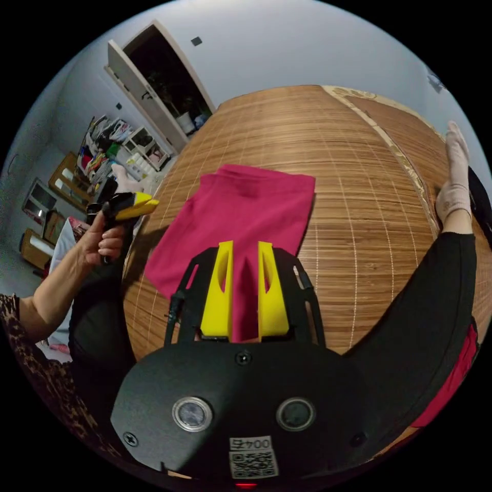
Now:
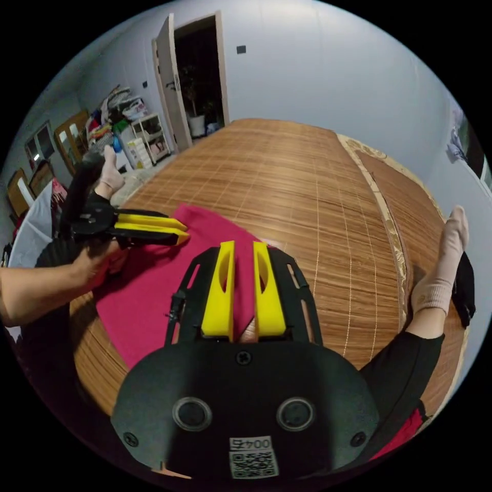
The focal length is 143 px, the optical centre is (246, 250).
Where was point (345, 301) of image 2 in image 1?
[376, 210]
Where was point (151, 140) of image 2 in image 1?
[147, 151]
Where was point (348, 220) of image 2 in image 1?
[356, 150]
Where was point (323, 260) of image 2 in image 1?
[345, 182]
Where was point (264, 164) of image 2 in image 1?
[266, 127]
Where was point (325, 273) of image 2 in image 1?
[350, 192]
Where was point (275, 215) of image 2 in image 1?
[293, 160]
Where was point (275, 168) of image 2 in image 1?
[278, 128]
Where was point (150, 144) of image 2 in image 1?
[148, 155]
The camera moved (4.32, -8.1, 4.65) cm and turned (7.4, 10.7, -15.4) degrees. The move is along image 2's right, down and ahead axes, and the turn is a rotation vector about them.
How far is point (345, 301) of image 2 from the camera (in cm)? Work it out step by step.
Same point in image 1: (376, 210)
Lens distortion: too large to triangulate
Estimated depth ≈ 22.8 cm
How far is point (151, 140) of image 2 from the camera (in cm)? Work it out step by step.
Same point in image 1: (147, 151)
Lens distortion: too large to triangulate
Estimated depth ≈ 173.0 cm
